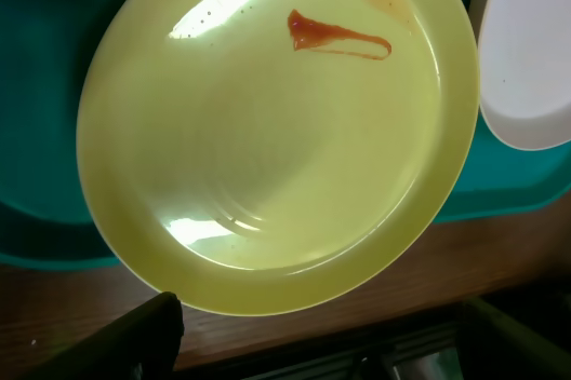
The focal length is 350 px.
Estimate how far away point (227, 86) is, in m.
0.149
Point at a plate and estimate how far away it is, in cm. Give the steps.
Location: (280, 103)
Opposite edges: (78, 153), (466, 153)
Size in pixels = 466 - 78 = 388 px
Physical size ~ 18.4 cm
Distance = focal length * physical size / size in pixels = 350 * 18.4 / 388 = 16.6 cm
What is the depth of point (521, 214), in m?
0.328
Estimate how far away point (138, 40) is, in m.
0.122
